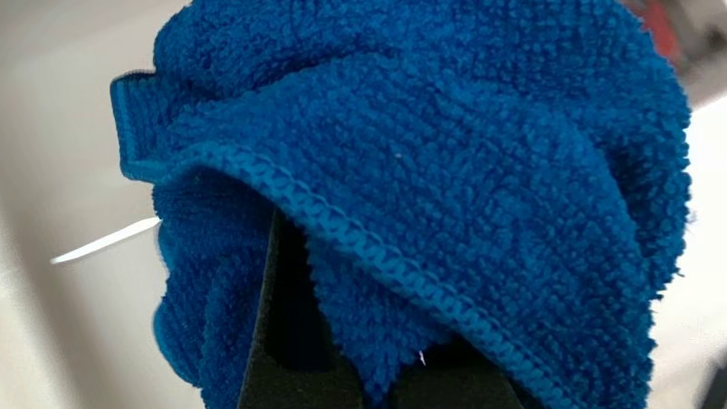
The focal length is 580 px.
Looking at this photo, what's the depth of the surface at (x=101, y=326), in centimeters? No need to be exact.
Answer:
30
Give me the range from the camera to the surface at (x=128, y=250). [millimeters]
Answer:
312
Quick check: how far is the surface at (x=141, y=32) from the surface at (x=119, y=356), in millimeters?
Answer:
183
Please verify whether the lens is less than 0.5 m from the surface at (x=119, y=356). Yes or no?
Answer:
yes
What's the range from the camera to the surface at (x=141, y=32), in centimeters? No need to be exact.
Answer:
32
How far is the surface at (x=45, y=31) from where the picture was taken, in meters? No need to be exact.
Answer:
0.31
